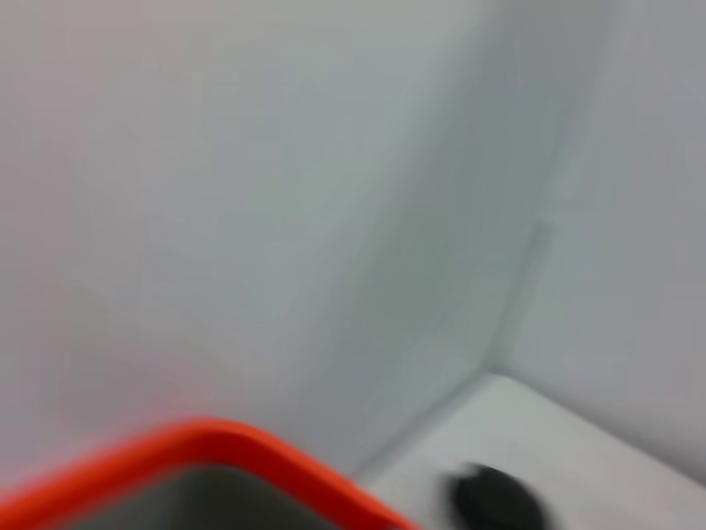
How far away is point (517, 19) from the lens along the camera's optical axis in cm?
54.7

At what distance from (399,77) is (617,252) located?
0.459 metres

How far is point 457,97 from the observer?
515 millimetres

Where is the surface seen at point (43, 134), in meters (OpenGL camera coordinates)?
(-0.111, 0.050, -0.250)

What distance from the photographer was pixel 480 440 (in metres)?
0.746

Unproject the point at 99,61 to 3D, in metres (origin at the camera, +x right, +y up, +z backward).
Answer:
(-0.093, 0.079, -0.257)

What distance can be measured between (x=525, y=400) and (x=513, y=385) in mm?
27

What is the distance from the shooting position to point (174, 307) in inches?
13.59

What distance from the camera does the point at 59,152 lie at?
10.15 inches

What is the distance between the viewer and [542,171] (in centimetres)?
77.0

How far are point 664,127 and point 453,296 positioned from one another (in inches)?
11.61

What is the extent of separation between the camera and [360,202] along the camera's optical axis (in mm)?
458

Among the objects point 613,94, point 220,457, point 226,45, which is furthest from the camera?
point 613,94

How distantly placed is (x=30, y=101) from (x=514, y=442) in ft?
2.144

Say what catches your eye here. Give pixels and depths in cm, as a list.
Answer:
- blurry orange clip (221, 453): 37.6 cm

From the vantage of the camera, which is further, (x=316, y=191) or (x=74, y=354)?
(x=316, y=191)

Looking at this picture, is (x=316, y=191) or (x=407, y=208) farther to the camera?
(x=407, y=208)

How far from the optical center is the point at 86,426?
0.328 m
